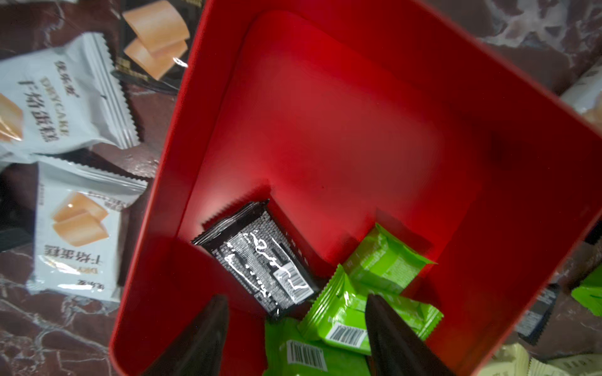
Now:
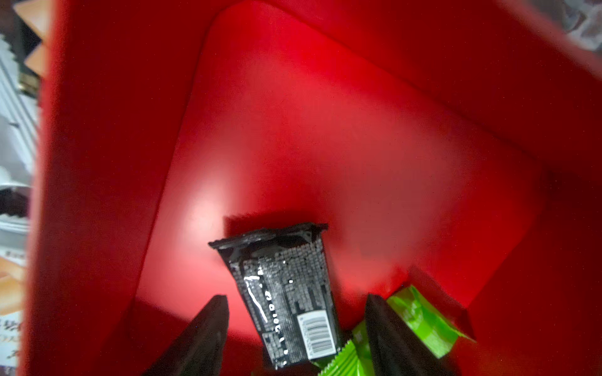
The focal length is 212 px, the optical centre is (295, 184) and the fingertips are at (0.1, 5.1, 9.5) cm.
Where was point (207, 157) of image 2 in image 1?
[230, 144]
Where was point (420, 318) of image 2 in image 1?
[385, 247]
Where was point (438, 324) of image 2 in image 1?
[404, 253]
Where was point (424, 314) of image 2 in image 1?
[389, 244]
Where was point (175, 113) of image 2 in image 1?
[216, 106]
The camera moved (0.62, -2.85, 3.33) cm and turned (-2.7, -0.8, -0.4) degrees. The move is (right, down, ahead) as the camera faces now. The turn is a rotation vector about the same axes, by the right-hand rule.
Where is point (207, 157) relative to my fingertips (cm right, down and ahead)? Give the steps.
Match in image 1: (230, 144)
Lens distortion: small, but non-square pixels can throw off triangulation
Depth by eye ≈ 9.5 cm
Right of the camera = (x − centre x) × depth / focal length = (207 − 295) × 9.5 / 212 = -3.9 cm
Down from the camera = (y − centre y) × depth / focal length = (157 − 184) × 9.5 / 212 = -1.2 cm
From the fingertips = (right, down, depth) − fingertips = (-3.9, -1.2, 9.5) − (0.1, 5.1, 9.5) = (-4.0, -6.3, 0.0) cm
Between the fingers? no
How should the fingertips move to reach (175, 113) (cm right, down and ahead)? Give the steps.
Match in image 1: (216, 106)
Lens distortion: small
Corrected for the turn = (216, 106) rotated by (2.7, 0.8, 0.4) degrees = (218, 94)
Disparity in x = 218 − 175 = 43 px
Pixels from centre = 218 − 295 = -77 px
Depth = (focal length × move right − pixels from centre × move ahead) / disparity = (212 × 0.62 − (-77) × 3.33) / 43 = (131.44 − (-256.41)) / 43 = 387.85 / 43 = 9.0 cm
Right of the camera ≈ -5.1 cm
Down from the camera ≈ -2.8 cm
From the fingertips = (right, down, depth) − fingertips = (-5.1, -2.8, 9.0) − (0.1, 5.1, 9.5) = (-5.2, -7.9, -0.5) cm
Between the fingers? no
